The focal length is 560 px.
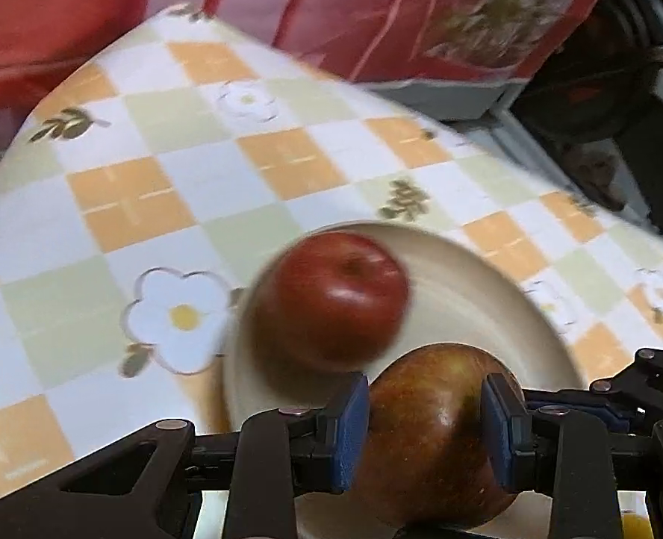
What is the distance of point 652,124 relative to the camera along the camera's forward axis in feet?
3.906

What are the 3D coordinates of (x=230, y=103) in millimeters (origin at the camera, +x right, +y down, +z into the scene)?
(-70, -109, 358)

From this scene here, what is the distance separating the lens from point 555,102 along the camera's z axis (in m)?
1.348

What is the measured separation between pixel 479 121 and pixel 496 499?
4.303 feet

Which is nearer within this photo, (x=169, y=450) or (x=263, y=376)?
(x=169, y=450)

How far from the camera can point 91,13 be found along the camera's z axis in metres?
0.537

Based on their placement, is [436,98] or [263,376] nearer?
[263,376]

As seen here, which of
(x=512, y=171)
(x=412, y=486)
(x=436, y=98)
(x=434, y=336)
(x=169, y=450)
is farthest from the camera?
(x=436, y=98)

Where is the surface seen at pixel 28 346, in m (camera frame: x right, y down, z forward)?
(-0.132, 0.033, 0.215)

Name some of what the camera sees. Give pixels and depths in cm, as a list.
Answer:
- red apple (329, 298): 21.9 cm
- checked cloth (134, 198): 28.3 cm
- plate (493, 302): 31.3 cm

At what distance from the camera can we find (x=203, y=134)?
331 millimetres

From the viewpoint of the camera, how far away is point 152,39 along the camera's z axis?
14.60 inches

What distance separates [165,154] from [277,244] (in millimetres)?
86

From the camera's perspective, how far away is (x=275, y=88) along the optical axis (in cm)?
39.0

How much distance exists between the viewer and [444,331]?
0.984 ft

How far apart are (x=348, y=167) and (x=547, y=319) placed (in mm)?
160

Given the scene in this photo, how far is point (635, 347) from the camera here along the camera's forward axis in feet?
1.204

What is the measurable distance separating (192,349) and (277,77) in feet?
0.776
